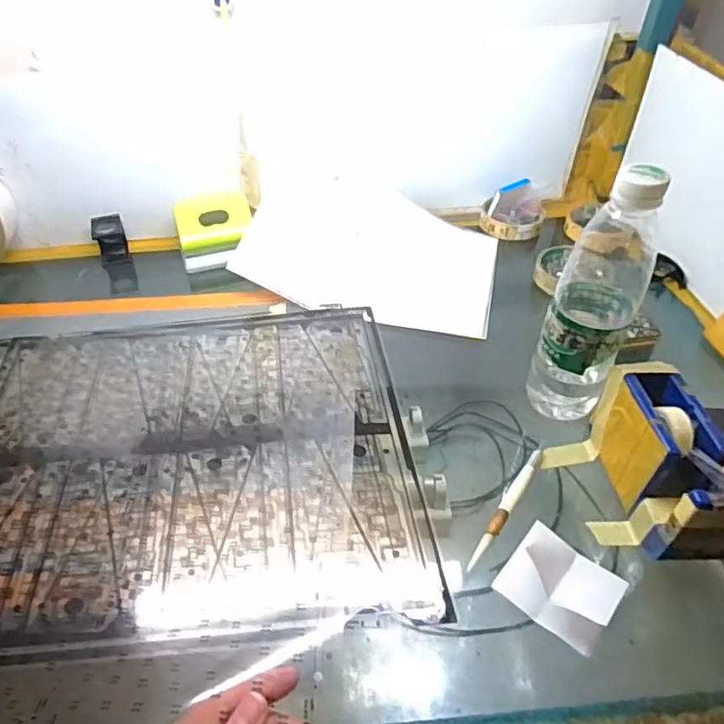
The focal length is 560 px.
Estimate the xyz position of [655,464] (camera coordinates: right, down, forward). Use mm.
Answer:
(206, 73, 431)

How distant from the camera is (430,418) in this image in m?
0.77

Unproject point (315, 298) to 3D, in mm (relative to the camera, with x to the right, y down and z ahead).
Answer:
(-60, -76, 661)

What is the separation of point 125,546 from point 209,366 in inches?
8.28

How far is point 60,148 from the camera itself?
28.40 inches

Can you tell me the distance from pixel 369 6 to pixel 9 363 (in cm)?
65.5

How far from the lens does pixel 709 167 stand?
2.151ft

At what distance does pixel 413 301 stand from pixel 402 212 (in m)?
0.14

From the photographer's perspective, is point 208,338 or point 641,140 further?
point 641,140

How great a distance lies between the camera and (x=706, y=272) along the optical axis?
0.67 metres

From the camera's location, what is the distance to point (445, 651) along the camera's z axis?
21.78 inches

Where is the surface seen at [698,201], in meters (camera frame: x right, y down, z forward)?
(0.370, -0.182, 0.677)

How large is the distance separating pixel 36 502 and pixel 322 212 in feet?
1.49

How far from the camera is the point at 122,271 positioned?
763 millimetres

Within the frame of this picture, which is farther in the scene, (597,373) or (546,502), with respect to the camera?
(546,502)

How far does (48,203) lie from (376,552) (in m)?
0.65

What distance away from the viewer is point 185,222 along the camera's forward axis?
0.70 meters

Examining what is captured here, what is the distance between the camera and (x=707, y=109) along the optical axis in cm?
64.9

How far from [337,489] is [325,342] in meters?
0.19

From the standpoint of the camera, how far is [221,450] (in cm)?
50.3

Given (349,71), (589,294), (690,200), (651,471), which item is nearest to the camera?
(651,471)

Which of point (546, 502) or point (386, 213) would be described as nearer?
point (546, 502)

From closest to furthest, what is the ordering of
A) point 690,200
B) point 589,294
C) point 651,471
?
point 651,471
point 589,294
point 690,200
